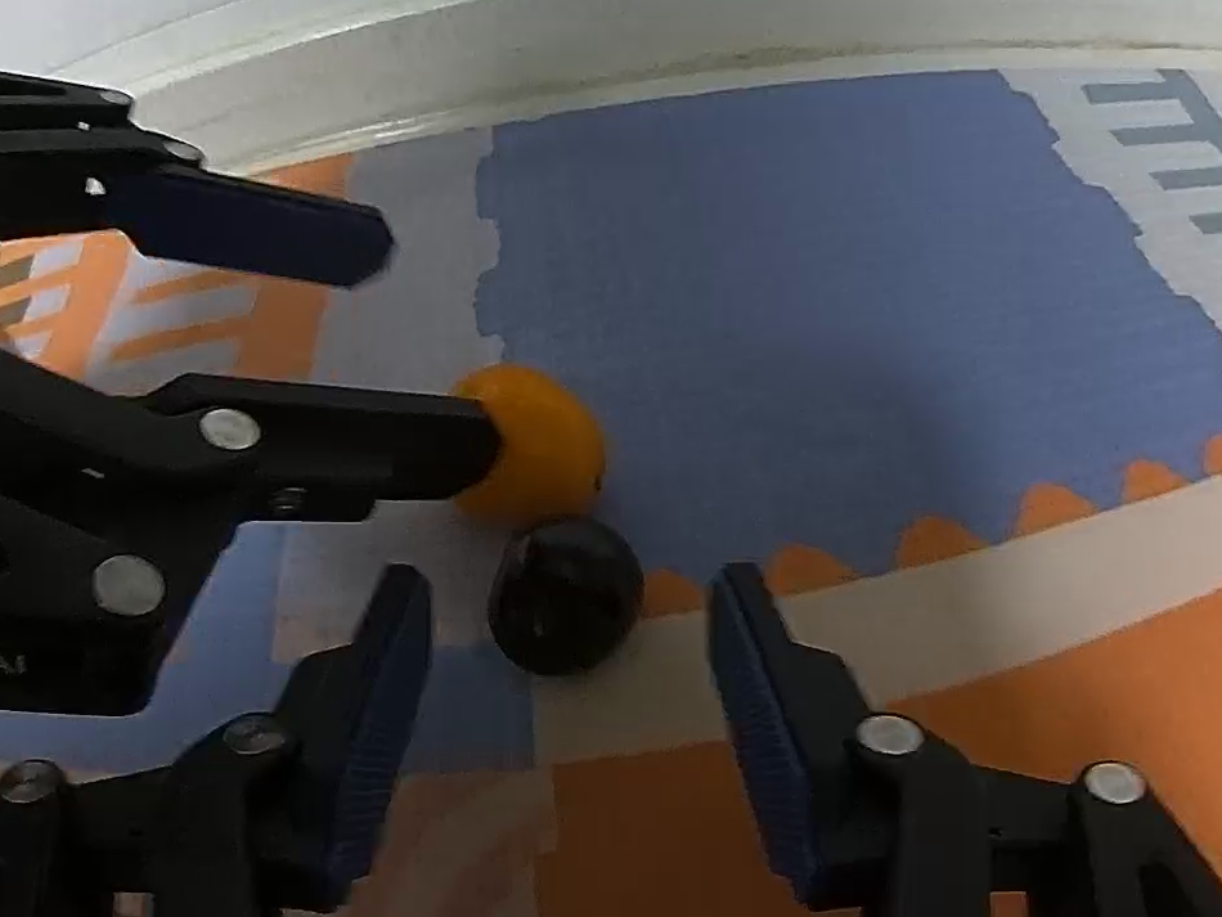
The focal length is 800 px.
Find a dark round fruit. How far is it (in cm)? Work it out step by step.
Location: (567, 590)
Endpoints: (496, 575), (634, 620)
Size in pixels = sqrt((634 - 496)^2 + (620 - 575)^2) = 145 px
Real size: about 2.4 cm
Distance = focal length * real size / size in pixels = 800 * 2.4 / 145 = 13.2 cm
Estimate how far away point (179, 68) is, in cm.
26.4
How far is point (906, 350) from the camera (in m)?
0.174
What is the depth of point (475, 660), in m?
0.139
